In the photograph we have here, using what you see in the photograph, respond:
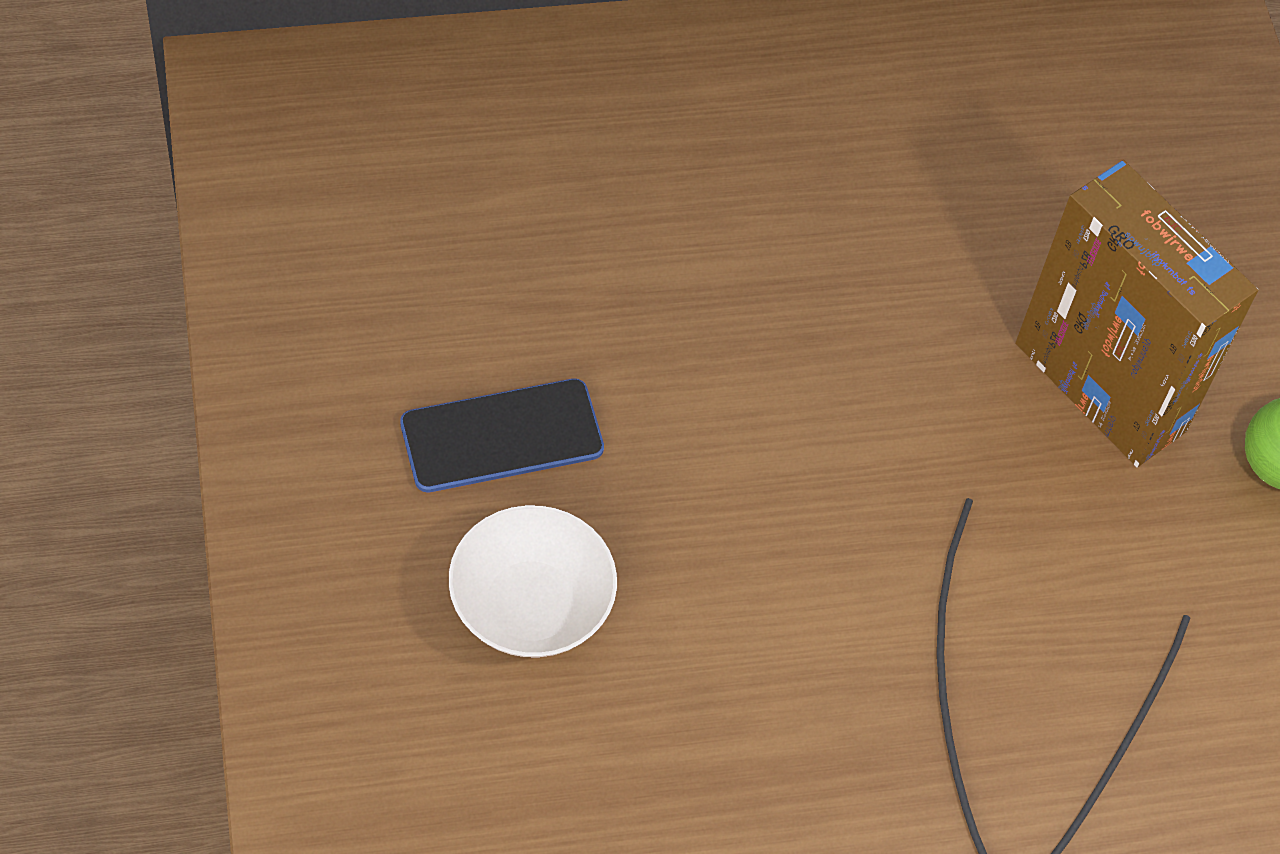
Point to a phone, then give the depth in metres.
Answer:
(501, 435), 2.117 metres

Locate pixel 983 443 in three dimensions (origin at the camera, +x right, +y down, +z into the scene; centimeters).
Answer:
(28.7, 1.4, 215.5)

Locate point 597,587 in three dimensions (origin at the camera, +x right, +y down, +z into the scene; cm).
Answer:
(-3.4, 12.7, 204.0)

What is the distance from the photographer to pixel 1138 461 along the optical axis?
7.039 feet

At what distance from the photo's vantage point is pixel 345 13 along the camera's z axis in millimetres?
2320

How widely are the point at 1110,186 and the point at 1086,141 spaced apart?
30.8 cm

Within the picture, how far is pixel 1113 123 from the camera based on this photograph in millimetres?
2334

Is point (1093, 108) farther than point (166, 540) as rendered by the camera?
No

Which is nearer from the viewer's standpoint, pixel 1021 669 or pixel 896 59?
pixel 1021 669

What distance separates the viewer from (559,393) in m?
2.141

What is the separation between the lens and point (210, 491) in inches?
81.97

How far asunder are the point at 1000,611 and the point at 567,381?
404mm

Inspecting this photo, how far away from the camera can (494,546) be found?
2.054 metres

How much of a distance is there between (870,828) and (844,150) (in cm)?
64.1

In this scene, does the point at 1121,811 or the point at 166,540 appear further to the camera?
the point at 166,540

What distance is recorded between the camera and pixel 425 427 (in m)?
2.116

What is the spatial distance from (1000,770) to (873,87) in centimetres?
66.5

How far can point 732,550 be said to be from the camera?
208.8cm
